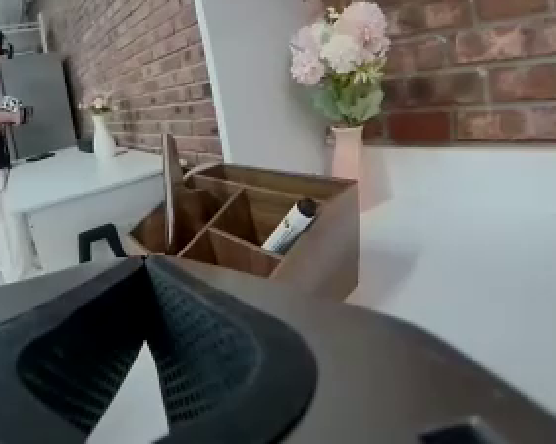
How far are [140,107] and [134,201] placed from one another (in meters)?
0.51

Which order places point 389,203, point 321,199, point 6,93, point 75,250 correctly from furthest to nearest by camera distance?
1. point 6,93
2. point 75,250
3. point 389,203
4. point 321,199

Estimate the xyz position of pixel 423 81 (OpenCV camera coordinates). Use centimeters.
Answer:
(25.7, -20.8, 48.5)

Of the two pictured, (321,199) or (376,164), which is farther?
(376,164)

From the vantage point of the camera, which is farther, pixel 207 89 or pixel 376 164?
pixel 207 89

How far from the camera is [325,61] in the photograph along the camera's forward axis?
0.33 m

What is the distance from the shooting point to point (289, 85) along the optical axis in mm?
458

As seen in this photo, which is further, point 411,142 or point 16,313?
point 411,142

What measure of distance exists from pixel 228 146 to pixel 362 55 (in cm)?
20.1

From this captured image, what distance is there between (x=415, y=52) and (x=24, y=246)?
1.90 m

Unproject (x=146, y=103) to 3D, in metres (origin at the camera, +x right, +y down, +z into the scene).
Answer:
(-0.518, -0.472, 1.070)

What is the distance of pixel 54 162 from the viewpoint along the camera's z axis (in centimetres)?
120.6

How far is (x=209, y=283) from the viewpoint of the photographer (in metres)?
0.10

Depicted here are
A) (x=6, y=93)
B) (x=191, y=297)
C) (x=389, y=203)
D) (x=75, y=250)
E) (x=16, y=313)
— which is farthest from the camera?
(x=6, y=93)

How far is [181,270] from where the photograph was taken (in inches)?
4.12

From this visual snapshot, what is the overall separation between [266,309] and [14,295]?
0.07 meters

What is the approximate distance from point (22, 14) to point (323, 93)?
13.292ft

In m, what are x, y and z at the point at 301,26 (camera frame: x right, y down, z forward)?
(0.064, -0.322, 0.461)

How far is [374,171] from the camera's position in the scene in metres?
0.52

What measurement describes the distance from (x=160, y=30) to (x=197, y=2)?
69.7 cm

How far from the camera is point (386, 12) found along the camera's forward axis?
1.493 ft

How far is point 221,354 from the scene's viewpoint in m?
0.08

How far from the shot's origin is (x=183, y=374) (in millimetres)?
99
